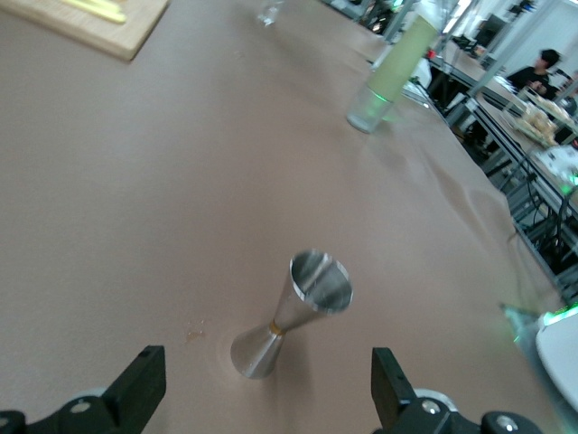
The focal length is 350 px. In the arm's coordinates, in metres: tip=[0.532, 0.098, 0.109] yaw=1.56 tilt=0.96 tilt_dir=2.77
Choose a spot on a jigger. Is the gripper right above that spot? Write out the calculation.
Jigger: pixel (318, 291)
Where the gripper would land: (201, 422)
Offset right in the picture ≈ 0.045 m
Offset up in the picture ≈ 0.063 m
Picture right, in the arm's axes = (cos(yaw), sin(yaw)) = (cos(1.56), sin(1.56)) = (0.011, 1.000)
Picture up, in the arm's axes = (-sin(yaw), cos(yaw)) = (-1.000, 0.011)
Move = offset right * picture right + offset up * picture up = 0.045 * (0.011, 1.000) + 0.063 * (-1.000, 0.011) = (-0.063, 0.046) m
Goal = tip + move = (0.532, 0.098) + (-0.063, 0.046) = (0.469, 0.144) m
Length of the move = sqrt((-0.063)^2 + 0.046^2) = 0.078 m
Lined up (within 0.02 m)? 0.078 >= 0.02, so no
